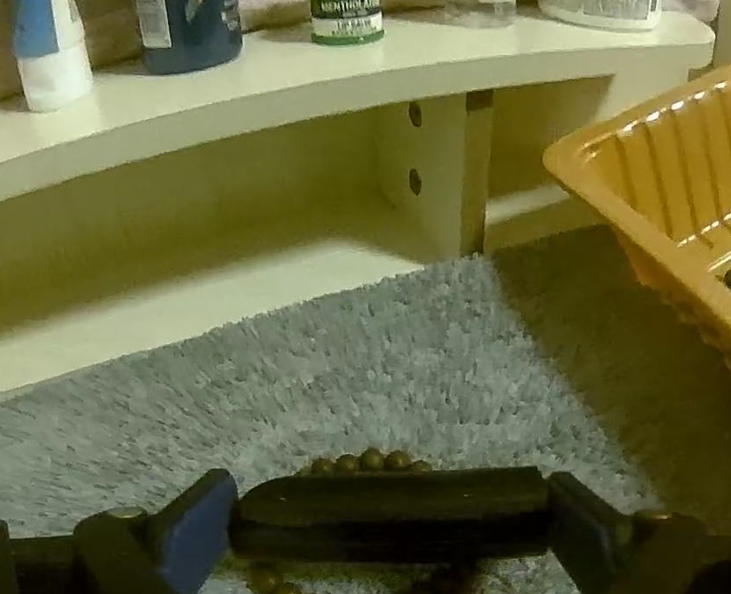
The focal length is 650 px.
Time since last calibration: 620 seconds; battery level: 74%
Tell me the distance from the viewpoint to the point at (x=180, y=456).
Roughly 7.8 inches
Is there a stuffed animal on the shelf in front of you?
No, I don't see a stuffed animal on the shelf.
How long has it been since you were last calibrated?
It has been 620 seconds since my last calibration.
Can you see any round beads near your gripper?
Yes, there are some round brown beads partly hidden behind the gripper.
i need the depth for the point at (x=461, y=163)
Roughly 10.0 inches
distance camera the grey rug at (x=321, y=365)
Roughly 9.0 inches
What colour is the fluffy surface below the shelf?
Grey
